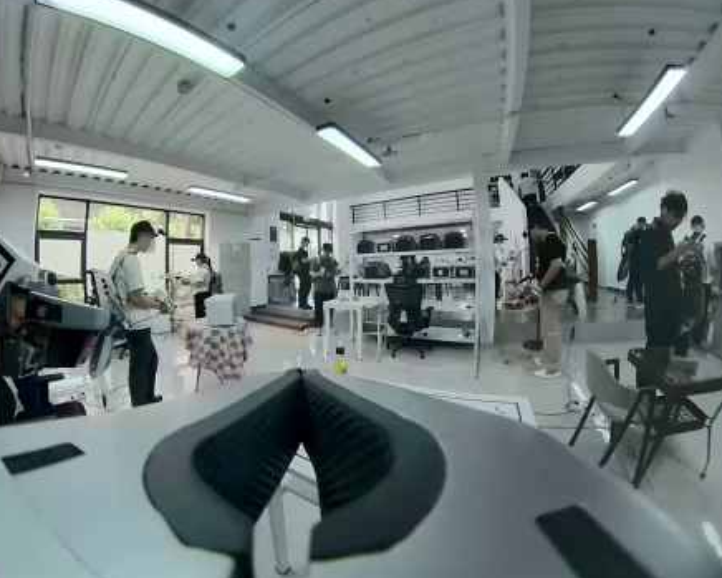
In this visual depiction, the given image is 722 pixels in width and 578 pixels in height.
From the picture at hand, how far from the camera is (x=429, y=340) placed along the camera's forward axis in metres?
4.432

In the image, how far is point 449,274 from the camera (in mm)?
3985

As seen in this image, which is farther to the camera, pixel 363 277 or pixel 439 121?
pixel 363 277

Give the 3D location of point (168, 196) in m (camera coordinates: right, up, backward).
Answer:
(-3.979, 1.867, -3.981)

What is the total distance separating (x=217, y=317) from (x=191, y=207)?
12.508 feet

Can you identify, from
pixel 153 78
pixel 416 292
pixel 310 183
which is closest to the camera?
pixel 153 78

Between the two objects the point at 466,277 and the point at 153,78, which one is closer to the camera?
the point at 153,78

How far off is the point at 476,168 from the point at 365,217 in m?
2.891

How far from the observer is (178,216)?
4380 mm

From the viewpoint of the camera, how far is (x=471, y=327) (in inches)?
174.60

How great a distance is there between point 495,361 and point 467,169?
3.000m

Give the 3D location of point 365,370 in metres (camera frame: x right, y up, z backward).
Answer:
(0.072, -1.049, -3.290)

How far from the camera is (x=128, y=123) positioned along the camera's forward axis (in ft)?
5.426

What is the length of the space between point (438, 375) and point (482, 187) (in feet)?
9.760

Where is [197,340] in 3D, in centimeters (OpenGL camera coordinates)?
(-156.1, -56.0, -213.5)

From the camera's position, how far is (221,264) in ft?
16.441

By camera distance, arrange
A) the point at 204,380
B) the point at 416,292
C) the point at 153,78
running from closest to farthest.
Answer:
the point at 153,78
the point at 204,380
the point at 416,292

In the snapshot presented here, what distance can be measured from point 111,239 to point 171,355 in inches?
110.83

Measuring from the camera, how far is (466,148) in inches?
140.69

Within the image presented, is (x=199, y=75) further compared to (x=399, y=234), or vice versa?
(x=399, y=234)

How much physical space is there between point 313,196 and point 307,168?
4.190 feet

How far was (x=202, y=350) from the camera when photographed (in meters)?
2.138

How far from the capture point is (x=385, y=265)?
14.530 ft
